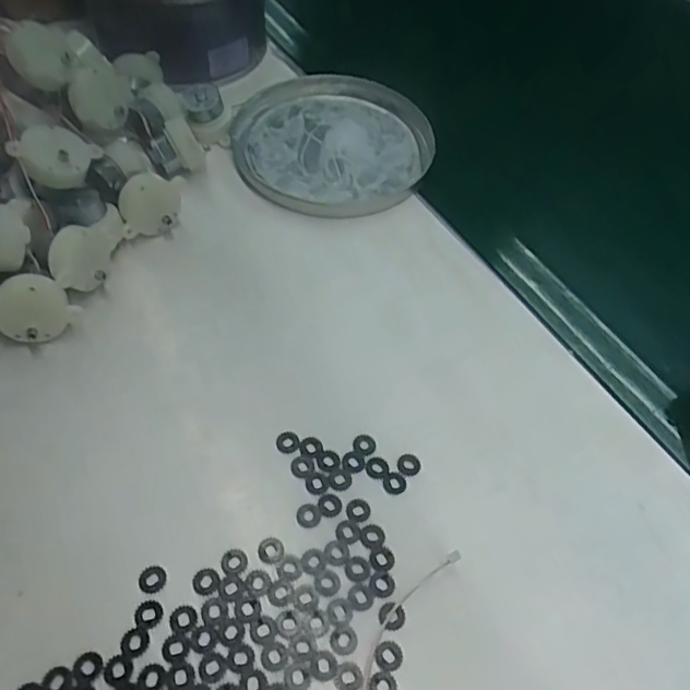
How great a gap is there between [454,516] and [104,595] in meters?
0.147

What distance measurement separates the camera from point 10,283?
0.945ft

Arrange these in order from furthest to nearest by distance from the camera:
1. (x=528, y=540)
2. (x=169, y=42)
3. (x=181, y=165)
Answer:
(x=169, y=42), (x=181, y=165), (x=528, y=540)

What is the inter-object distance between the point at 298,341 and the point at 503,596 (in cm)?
15.2

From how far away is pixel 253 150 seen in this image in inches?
16.09

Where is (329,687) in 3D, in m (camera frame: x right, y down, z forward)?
(-0.006, 0.128, 0.229)

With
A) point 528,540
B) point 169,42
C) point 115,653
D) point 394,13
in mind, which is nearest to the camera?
point 115,653

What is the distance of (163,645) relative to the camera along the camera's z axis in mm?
233

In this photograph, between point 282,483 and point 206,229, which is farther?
point 206,229

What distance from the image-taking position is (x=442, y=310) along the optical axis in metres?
0.338

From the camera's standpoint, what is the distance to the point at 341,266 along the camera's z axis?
348 mm

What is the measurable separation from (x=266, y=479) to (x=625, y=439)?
0.579 ft

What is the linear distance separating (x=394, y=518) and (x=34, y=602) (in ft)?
0.485

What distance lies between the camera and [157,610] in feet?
0.785

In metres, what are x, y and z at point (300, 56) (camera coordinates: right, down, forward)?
(-0.042, -0.275, 0.582)

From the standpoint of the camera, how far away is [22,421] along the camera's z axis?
0.899 feet

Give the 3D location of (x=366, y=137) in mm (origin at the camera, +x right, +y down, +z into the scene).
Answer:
(15, -144, 424)

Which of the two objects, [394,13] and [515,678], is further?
[394,13]

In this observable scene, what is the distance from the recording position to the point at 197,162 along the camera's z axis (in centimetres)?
38.4

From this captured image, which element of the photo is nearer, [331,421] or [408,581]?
[408,581]

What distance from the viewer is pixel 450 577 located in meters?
0.252

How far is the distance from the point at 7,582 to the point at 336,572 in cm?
13.0

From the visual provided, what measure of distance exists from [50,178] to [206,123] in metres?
0.122
